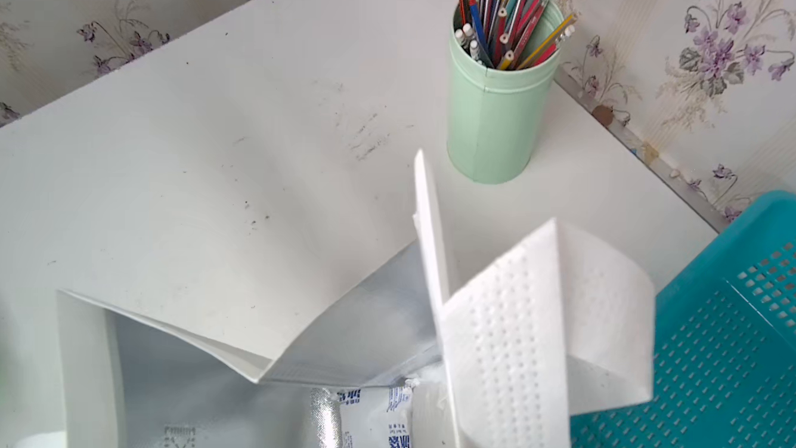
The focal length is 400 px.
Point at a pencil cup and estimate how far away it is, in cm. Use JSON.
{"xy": [496, 105], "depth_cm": 37.0}
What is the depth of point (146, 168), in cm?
46.8
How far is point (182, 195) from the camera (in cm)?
45.8
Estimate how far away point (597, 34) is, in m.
0.507
